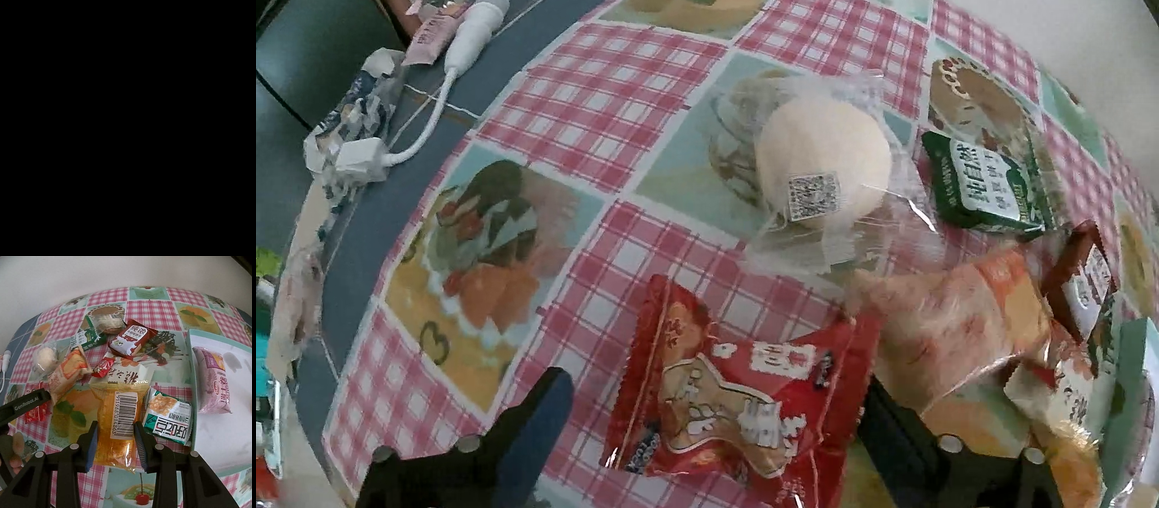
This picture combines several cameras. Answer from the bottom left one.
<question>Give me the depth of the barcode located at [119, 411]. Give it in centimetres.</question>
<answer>11.4</answer>
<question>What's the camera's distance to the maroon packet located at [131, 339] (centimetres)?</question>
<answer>18.1</answer>
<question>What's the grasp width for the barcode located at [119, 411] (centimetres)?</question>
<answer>2.2</answer>
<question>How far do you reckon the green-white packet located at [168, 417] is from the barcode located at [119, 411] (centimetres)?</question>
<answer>6.3</answer>
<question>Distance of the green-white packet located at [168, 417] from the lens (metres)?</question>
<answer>0.130</answer>
